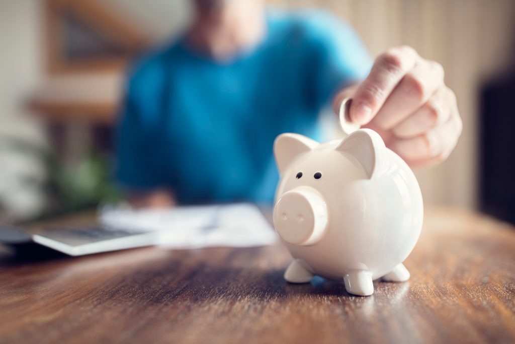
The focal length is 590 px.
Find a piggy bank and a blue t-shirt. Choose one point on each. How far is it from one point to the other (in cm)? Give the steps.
Piggy bank: pixel (346, 209), depth ≈ 42.0 cm
Blue t-shirt: pixel (232, 108), depth ≈ 104.8 cm
Difference in the image plane ≈ 17.7 cm
Depth difference = 104.8 - 42.0 = 62.8 cm
Total distance = √(difference in the image plane² + depth difference²) = √(17.7² + 62.8²) = 65.2 cm
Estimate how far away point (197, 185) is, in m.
1.074
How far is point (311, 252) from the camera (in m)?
0.434
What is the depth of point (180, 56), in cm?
108.8
